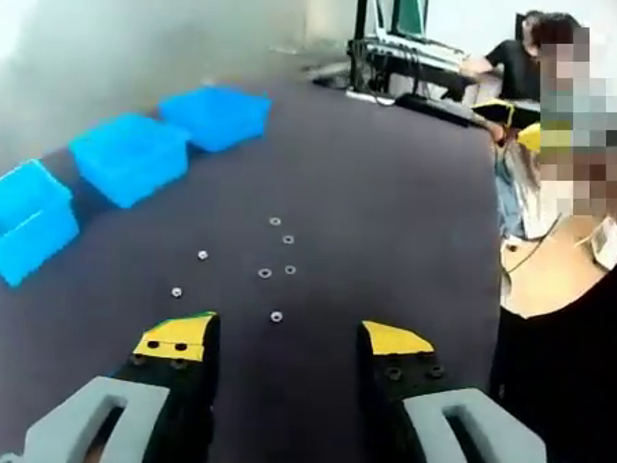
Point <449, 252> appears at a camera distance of 27.1 centimetres.
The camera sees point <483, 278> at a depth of 24.7 centimetres.
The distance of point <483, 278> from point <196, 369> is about 26.6 centimetres.
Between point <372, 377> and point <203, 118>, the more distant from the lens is point <203, 118>.
